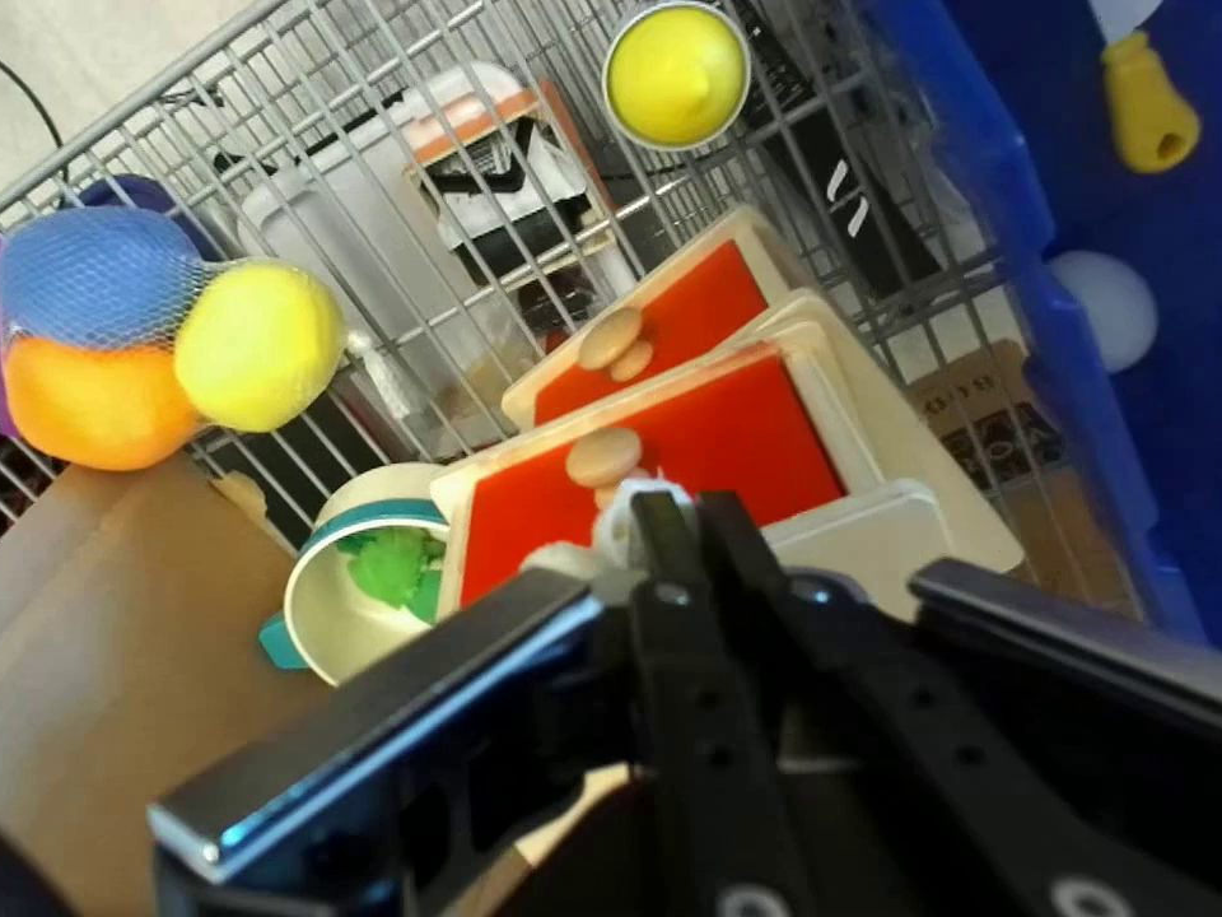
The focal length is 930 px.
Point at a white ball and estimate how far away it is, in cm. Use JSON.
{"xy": [1095, 275], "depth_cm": 37.1}
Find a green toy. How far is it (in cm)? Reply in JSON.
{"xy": [393, 564], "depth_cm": 47.1}
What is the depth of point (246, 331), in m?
0.39
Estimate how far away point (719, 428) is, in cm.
28.8
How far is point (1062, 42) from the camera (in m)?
0.35
